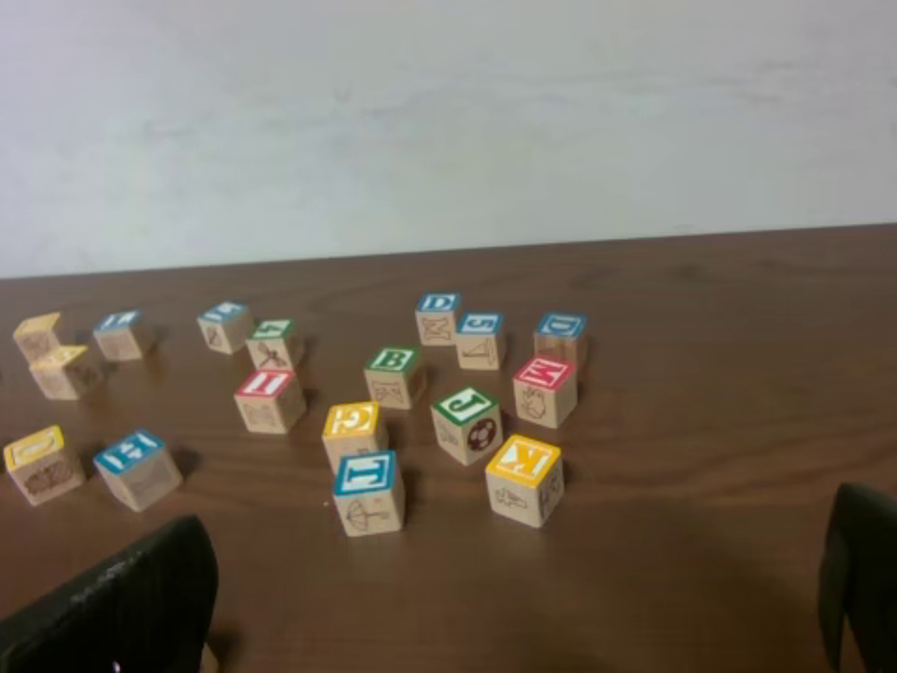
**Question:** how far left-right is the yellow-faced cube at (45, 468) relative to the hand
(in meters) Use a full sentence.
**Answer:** Compared with the fingertips, the yellow-faced cube at (45, 468) sits off to the side by 0.274 m left.

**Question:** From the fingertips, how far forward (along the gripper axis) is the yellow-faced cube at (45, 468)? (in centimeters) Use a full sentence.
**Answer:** Along the gripper's pointing direction, the yellow-faced cube at (45, 468) lies ahead of the fingertips by 21.9 cm.

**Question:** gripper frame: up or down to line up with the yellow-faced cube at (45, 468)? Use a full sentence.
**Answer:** To aim directly at the yellow-faced cube at (45, 468), the end effector must shift, in its own frame, down.

